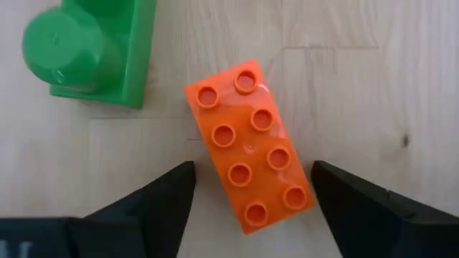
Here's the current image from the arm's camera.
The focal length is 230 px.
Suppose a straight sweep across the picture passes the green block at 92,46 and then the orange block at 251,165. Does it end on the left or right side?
Right.
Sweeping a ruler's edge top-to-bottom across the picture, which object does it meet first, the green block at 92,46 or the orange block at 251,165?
The green block.
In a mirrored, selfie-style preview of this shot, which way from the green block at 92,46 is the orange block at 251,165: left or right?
Left.
